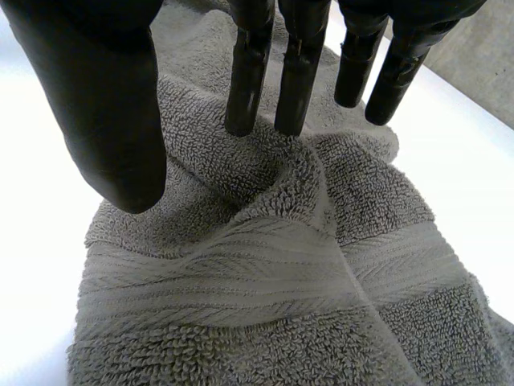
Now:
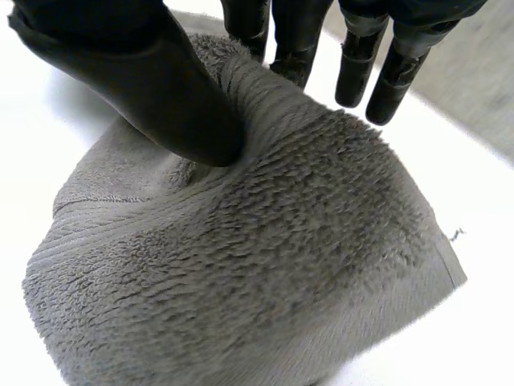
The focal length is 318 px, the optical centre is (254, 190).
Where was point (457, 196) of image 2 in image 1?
out of view
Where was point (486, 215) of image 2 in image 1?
out of view
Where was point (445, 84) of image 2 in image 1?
[494, 80]
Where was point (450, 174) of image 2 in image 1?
[512, 175]
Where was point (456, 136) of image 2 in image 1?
[507, 136]
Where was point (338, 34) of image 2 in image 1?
hidden
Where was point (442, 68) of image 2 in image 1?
[493, 63]
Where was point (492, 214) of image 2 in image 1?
out of view
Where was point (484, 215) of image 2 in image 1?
out of view
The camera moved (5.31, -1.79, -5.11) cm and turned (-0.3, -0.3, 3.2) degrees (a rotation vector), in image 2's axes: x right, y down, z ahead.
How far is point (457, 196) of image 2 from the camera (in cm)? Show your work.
In image 1: out of view, so can't triangulate
Estimated depth ≈ 43.2 cm
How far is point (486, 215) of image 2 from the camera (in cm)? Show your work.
In image 1: out of view, so can't triangulate
Estimated depth ≈ 42.1 cm
